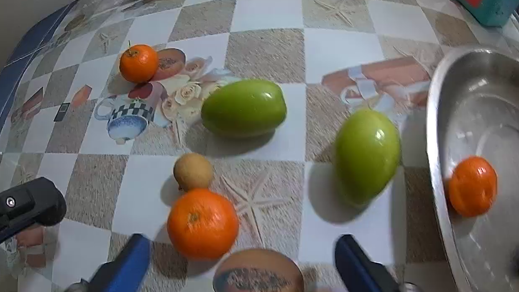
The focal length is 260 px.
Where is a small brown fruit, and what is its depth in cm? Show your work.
Position in the image: (193, 171)
Opposite edges: (173, 174), (212, 168)
Size in pixels = √((212 − 173)² + (174 − 168)²) = 39 px
Physical size ≈ 2.4 cm
Distance = focal length × physical size ÷ size in pixels = 260 × 2.4 ÷ 39 = 16.0 cm
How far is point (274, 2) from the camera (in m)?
0.22
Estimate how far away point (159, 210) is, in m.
0.17
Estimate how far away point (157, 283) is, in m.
0.15
